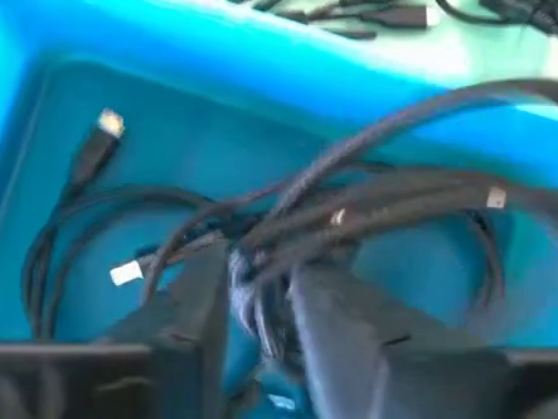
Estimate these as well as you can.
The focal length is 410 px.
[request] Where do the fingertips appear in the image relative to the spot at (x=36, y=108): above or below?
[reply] below
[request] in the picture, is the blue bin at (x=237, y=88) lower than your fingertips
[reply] no
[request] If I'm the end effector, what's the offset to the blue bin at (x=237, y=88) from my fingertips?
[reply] 6 mm left, 39 mm up, 83 mm forward
